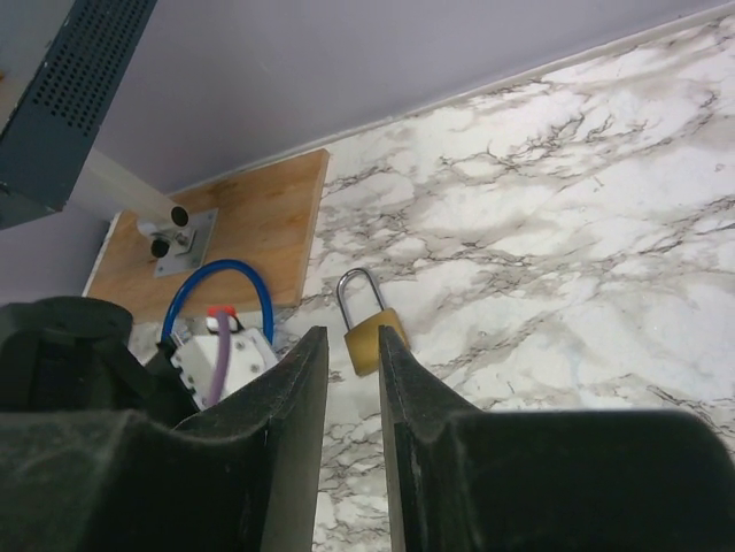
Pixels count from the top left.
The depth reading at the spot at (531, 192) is 0.431 metres.
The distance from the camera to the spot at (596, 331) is 0.348 metres.
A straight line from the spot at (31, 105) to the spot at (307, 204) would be 0.327 metres long.
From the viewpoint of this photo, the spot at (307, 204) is 0.563 metres away.
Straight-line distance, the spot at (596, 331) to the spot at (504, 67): 0.328 metres.
